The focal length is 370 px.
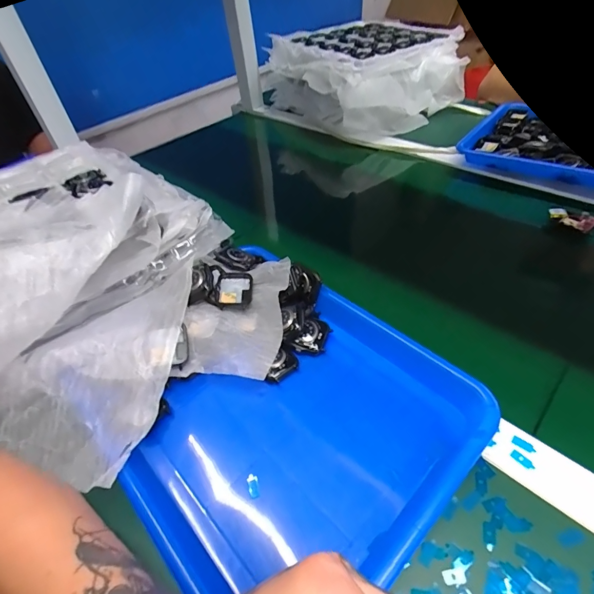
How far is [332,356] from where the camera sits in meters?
0.362

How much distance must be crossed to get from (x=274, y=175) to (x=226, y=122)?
6.77 inches

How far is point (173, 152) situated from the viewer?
0.824m

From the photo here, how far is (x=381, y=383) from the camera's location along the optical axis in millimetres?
342

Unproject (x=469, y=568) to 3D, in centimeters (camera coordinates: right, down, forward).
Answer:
(11.4, 17.8, 24.2)

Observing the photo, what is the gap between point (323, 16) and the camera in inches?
47.68

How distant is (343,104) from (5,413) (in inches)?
25.17

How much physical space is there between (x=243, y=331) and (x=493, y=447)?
0.235 m

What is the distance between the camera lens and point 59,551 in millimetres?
183

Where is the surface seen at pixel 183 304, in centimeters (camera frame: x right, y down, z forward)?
(-10.9, 0.7, 35.4)

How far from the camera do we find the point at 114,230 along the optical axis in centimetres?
33.0

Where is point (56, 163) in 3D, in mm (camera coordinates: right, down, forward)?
(-330, -184, 505)

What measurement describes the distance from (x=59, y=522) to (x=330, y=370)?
23.0 cm

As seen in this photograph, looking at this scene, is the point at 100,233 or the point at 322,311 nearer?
the point at 100,233

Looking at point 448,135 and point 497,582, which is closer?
point 497,582

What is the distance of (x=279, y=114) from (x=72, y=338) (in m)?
0.716

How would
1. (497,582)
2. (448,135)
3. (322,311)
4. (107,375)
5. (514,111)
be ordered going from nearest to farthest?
(497,582)
(107,375)
(322,311)
(514,111)
(448,135)

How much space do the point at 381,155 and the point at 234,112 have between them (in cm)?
39.9

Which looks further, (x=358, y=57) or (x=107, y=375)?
(x=358, y=57)

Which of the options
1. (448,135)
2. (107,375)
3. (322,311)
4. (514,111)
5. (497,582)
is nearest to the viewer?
(497,582)

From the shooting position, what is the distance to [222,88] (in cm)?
142.5

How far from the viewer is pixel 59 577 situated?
0.172 metres

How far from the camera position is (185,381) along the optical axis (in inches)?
13.69
